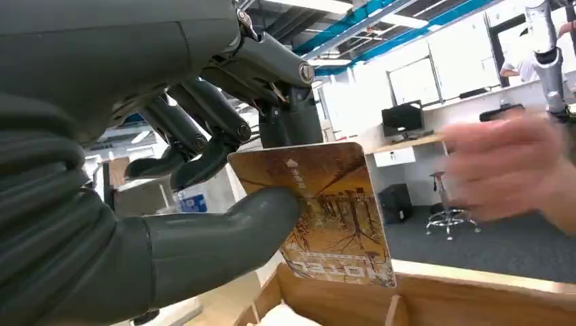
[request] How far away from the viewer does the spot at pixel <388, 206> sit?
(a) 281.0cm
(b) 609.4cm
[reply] a
